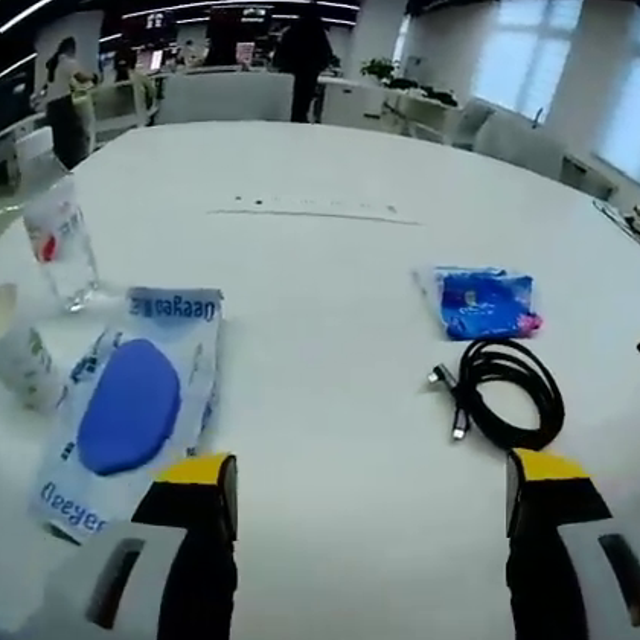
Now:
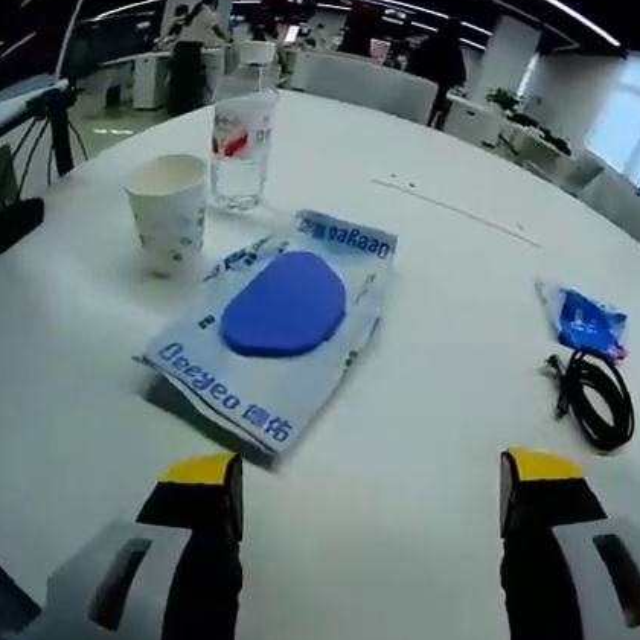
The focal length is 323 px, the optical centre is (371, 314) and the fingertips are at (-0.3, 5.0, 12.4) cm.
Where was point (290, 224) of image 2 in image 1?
[123, 306]
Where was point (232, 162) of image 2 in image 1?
[54, 264]
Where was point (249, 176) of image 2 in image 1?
[76, 268]
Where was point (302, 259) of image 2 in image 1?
[134, 349]
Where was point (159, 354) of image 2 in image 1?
[41, 496]
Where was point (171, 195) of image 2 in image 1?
out of view
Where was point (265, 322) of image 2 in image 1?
[114, 434]
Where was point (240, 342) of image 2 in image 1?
[97, 463]
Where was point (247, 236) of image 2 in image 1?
[90, 335]
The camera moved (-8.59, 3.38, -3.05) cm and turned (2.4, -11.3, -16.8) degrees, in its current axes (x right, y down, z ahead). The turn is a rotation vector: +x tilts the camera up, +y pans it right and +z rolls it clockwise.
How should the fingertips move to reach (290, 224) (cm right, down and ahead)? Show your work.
Match in image 1: (123, 306)
Lens distortion: too large to triangulate
Depth by eye ≈ 30.3 cm
Right of the camera ≈ -8.1 cm
Down from the camera ≈ -8.9 cm
Offset = (right, down, depth) − fingertips = (-8.1, -8.9, 30.3) − (-0.3, 5.0, 12.4) = (-7.8, -13.9, 17.9) cm
Would closing now pinch that exact spot? no
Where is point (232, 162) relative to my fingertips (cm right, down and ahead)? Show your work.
Match in image 1: (54, 264)
Lens distortion: too large to triangulate
Depth by eye ≈ 25.5 cm
Right of the camera ≈ -12.9 cm
Down from the camera ≈ -14.1 cm
Offset = (right, down, depth) − fingertips = (-12.9, -14.1, 25.5) − (-0.3, 5.0, 12.4) = (-12.6, -19.1, 13.1) cm
Would closing now pinch that exact spot? no
